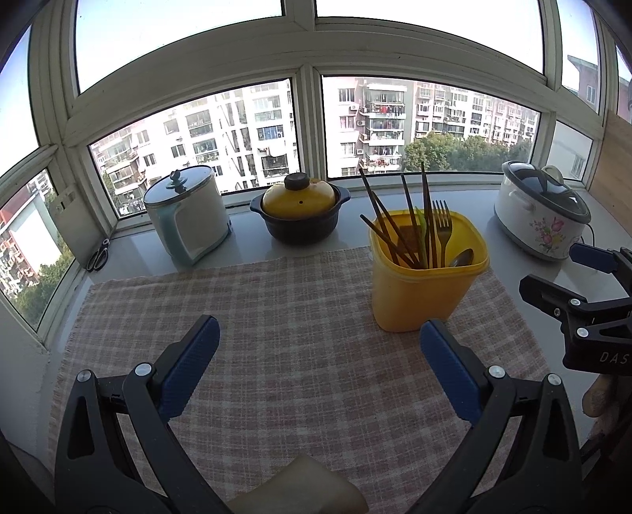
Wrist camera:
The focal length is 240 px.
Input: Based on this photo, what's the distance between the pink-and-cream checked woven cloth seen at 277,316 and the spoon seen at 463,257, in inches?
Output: Approx. 11.1 inches.
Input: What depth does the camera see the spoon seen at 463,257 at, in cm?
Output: Approx. 28.1 centimetres.
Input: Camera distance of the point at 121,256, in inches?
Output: Approx. 20.0 inches.
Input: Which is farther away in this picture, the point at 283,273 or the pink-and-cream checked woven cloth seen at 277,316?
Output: The point at 283,273.
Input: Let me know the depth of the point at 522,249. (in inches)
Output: Approx. 16.4 inches.
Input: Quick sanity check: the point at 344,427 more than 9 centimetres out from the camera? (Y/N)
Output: Y.
